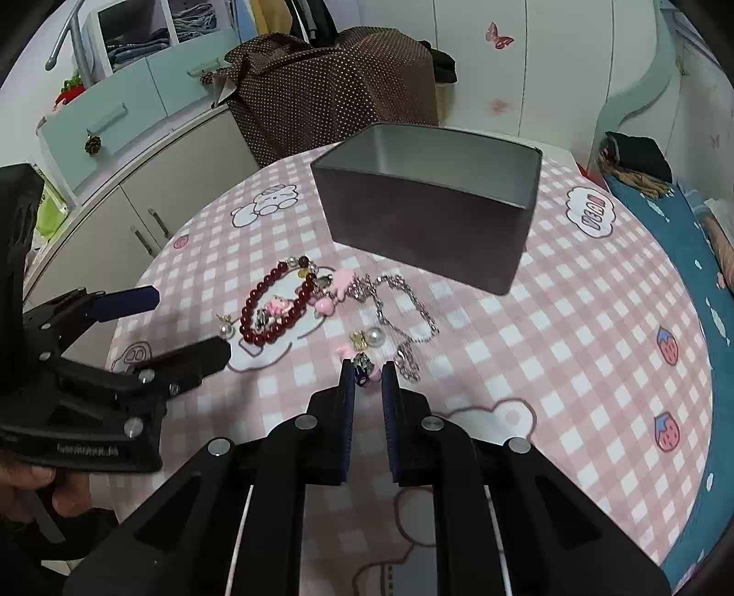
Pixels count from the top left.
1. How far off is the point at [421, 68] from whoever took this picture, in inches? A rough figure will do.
Somewhere near 26 inches.
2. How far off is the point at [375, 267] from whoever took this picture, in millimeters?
198 millimeters.
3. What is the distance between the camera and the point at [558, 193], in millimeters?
Around 227 millimeters.
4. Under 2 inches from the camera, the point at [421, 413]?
No
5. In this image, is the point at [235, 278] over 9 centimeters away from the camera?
Yes
